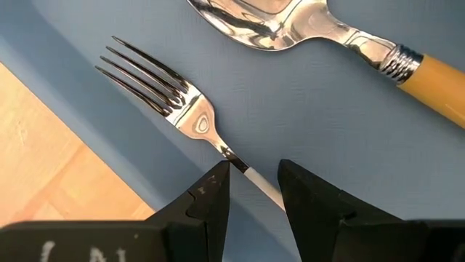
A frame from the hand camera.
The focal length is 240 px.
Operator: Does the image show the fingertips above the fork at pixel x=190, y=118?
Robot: No.
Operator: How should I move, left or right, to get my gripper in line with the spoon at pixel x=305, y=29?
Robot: Right.
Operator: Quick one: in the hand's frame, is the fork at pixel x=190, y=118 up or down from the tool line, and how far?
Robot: Up: 2.3 centimetres.
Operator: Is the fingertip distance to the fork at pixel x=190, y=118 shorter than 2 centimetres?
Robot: No.
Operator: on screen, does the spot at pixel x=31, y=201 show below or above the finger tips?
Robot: Below.
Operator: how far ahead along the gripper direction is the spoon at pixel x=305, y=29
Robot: 1.1 centimetres.
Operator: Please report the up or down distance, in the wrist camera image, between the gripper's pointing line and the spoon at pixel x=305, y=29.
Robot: Up: 6.3 centimetres.
